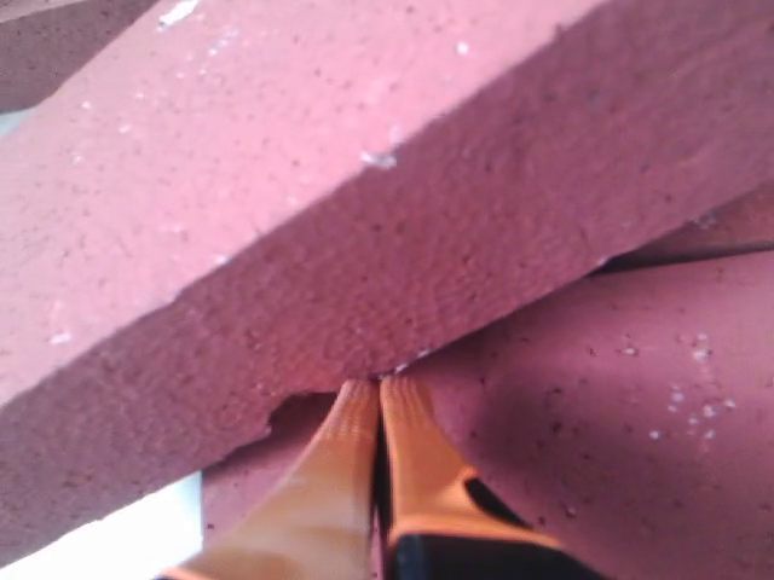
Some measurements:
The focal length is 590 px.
finger-to-brick located at (611,407) gap - 55 mm
